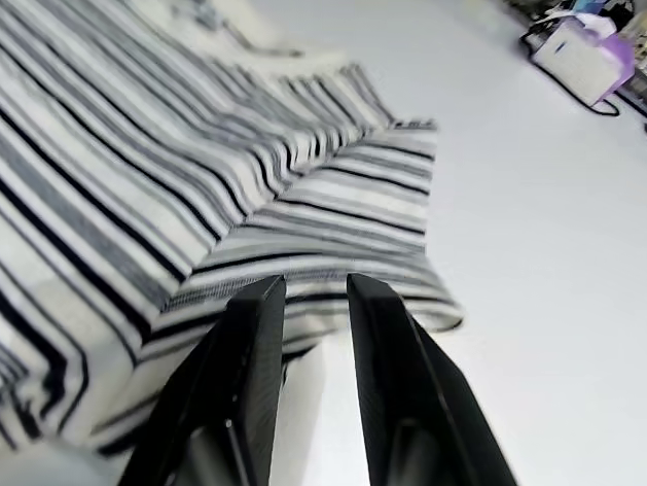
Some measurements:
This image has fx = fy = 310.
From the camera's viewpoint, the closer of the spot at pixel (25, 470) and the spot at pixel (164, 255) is the spot at pixel (25, 470).
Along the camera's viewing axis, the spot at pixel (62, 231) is 106 mm out.
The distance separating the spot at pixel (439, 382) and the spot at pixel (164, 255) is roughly 99 mm.
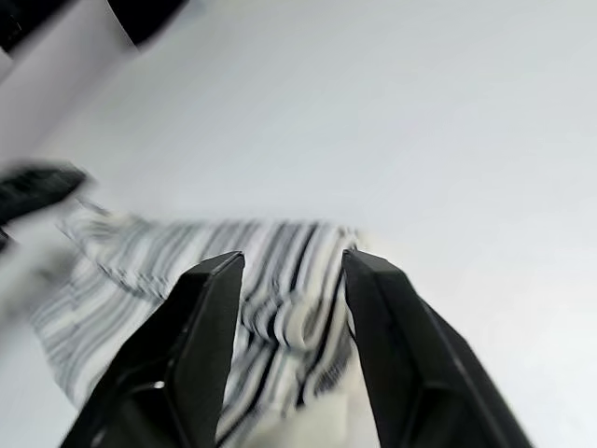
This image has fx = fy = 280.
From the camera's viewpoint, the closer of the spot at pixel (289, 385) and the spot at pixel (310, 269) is the spot at pixel (289, 385).
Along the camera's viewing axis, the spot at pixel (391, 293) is 67 mm out.
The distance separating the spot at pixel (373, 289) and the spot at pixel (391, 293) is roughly 5 mm.
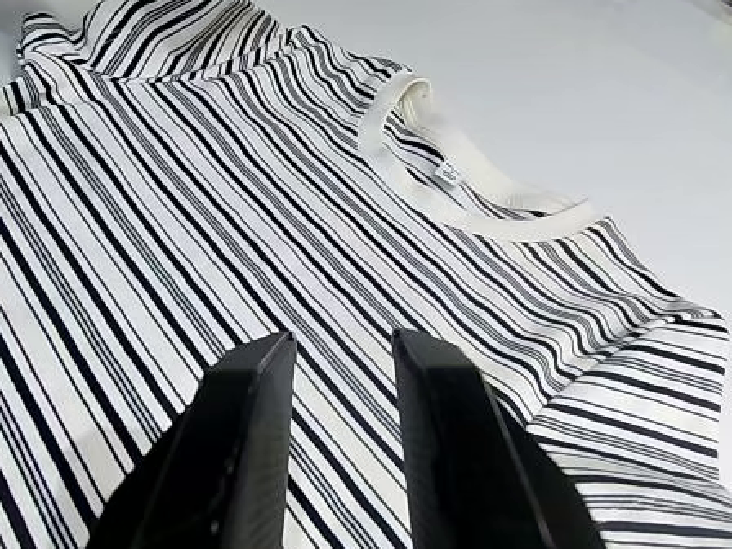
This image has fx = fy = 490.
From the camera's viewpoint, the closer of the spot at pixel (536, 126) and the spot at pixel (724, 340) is the spot at pixel (724, 340).
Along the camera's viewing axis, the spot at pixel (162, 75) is 314 mm out.
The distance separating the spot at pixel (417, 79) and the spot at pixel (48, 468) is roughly 298 mm.
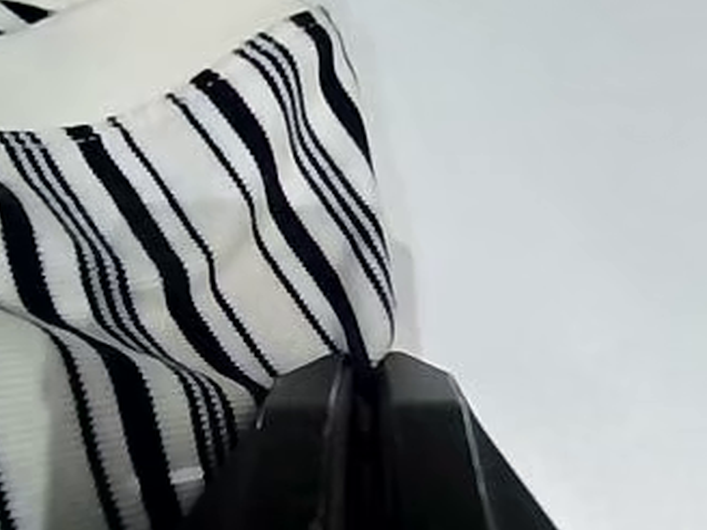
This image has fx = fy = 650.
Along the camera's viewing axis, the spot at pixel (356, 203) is 119 mm out.
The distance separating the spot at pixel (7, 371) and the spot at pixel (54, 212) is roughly 44 mm.
